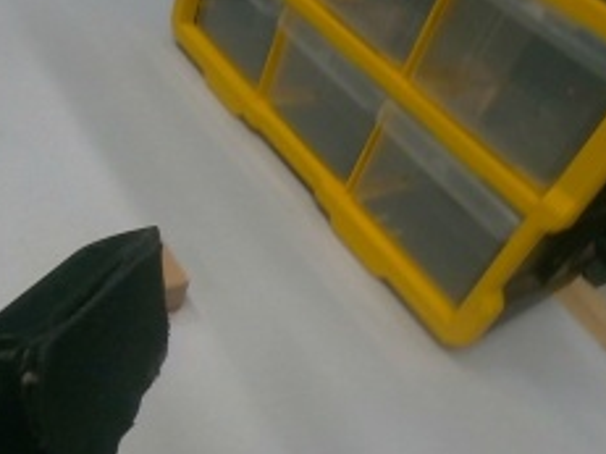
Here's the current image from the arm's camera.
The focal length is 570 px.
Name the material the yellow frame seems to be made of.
Plastic
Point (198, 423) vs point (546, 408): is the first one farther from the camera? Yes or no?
no
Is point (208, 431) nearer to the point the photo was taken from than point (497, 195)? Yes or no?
yes
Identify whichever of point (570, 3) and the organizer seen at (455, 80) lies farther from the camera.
organizer seen at (455, 80)
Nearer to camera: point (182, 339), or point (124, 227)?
point (182, 339)
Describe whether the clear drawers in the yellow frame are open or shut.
They appear shut
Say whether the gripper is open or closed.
Only one dark finger of the gripper is in view, so it's not possible to tell whether it is open or closed.
